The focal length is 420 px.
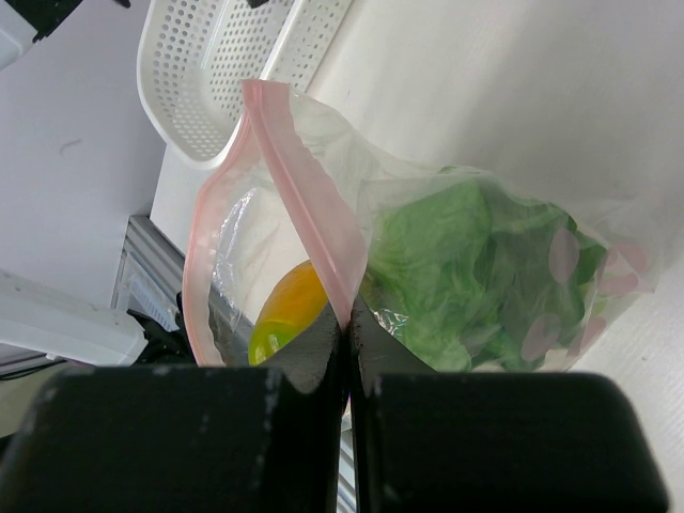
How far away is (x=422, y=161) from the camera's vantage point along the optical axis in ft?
1.339

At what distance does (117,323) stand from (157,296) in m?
0.267

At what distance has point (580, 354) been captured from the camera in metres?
0.322

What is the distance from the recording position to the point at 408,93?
41.3 centimetres

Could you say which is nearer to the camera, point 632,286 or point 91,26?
point 632,286

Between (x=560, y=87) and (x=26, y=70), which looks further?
(x=26, y=70)

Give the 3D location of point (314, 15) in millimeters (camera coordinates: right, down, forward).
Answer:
(-33, -233, 415)

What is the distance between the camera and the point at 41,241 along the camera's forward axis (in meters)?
0.648

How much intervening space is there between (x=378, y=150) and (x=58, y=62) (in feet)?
1.472

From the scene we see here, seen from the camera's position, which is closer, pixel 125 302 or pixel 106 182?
pixel 106 182

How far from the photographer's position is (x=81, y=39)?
54.3 cm

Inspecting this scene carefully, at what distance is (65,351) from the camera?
1.373ft

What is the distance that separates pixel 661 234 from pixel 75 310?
1.743ft

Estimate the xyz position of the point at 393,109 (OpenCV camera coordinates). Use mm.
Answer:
(47, -141, 424)

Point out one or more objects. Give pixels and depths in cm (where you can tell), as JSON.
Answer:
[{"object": "basket", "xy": [223, 75], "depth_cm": 57.9}, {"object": "orange fruit", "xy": [289, 310]}, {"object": "pink zipper strip", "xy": [308, 208]}]

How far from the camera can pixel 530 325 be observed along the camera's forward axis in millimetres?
250

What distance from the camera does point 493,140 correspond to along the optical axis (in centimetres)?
36.7

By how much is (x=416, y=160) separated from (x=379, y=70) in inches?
4.17
